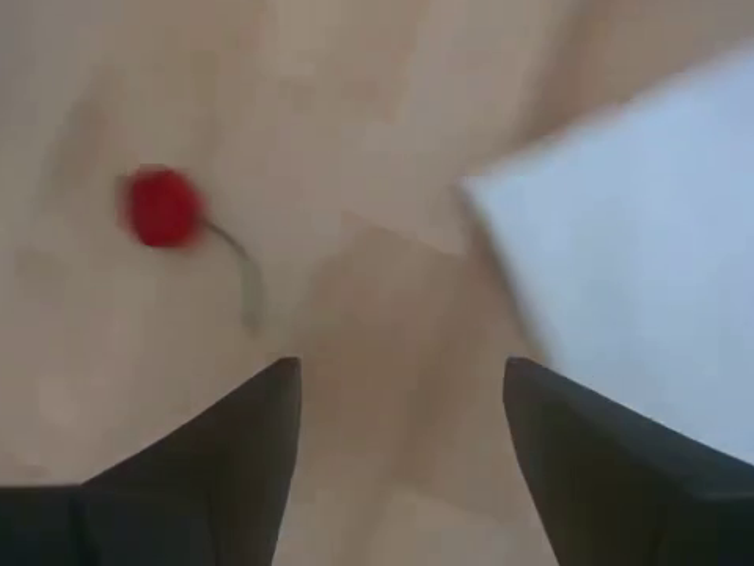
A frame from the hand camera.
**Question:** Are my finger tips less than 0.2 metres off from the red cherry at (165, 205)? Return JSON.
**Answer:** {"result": true}

